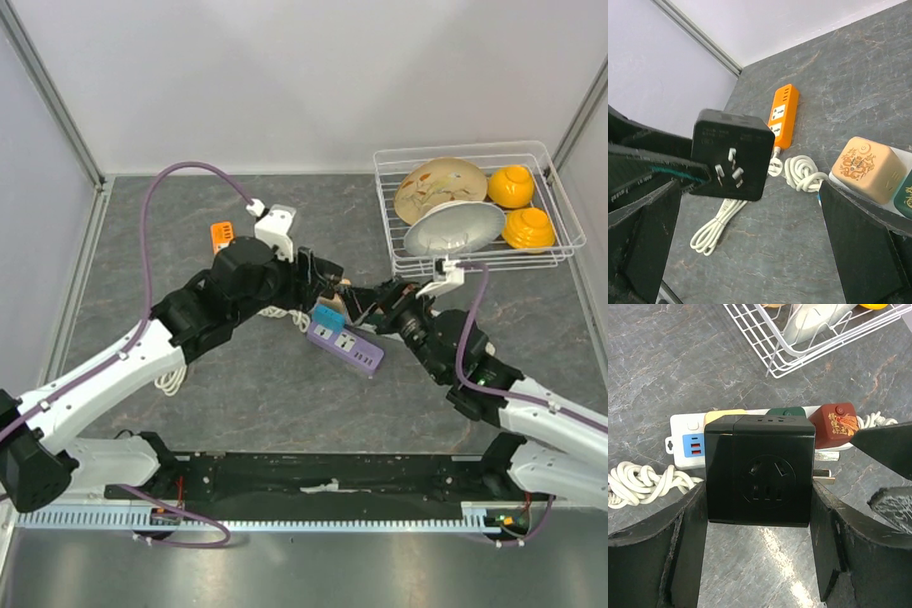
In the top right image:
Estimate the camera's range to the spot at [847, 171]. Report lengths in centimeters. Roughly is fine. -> Roughly 29 centimeters.
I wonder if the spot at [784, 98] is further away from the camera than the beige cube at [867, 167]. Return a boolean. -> True
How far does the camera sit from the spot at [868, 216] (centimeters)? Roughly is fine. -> Roughly 9 centimeters.
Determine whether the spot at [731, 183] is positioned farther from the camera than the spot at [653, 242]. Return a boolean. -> True
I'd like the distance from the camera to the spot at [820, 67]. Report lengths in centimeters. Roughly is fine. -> Roughly 58 centimeters.
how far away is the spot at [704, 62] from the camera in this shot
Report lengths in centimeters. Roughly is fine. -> Roughly 86 centimeters.
